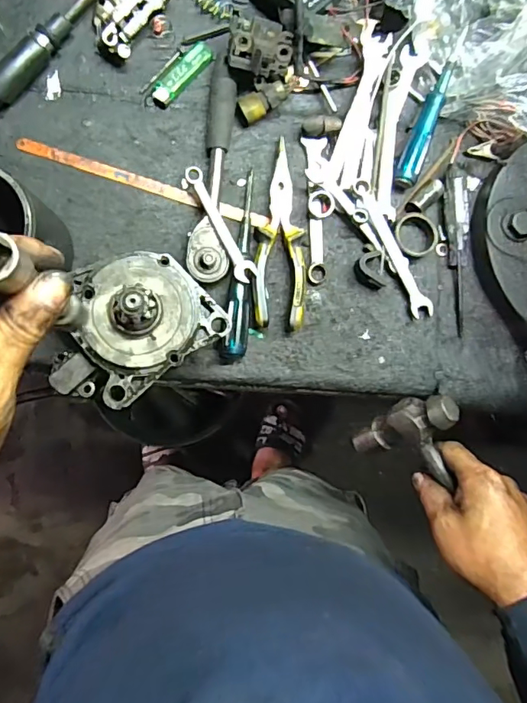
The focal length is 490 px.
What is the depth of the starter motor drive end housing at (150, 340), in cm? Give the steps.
Edges: (49, 382), (192, 277)
Real span parallel to the image plane ≈ 15.2 cm
Apparent span = √((192 − 49)² + (382 − 277)²) = 177 px
Depth = focal length × real span ÷ apparent span = 490 × 15.2 ÷ 177 = 42.1 cm
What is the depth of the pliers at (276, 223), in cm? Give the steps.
Edges: (281, 138), (293, 332)
Real span parallel to the image plane ≈ 20.0 cm
Apparent span = √((293 − 281)² + (332 − 138)²) = 194 px
Depth = focal length × real span ÷ apparent span = 490 × 20.0 ÷ 194 = 50.5 cm
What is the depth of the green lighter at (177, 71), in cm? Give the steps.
Edges: (207, 44), (152, 102)
Real span parallel to the image plane ≈ 8.4 cm
Apparent span = √((207 − 152)² + (102 − 44)²) = 80 px
Depth = focal length × real span ÷ apparent span = 490 × 8.4 ÷ 80 = 51.5 cm
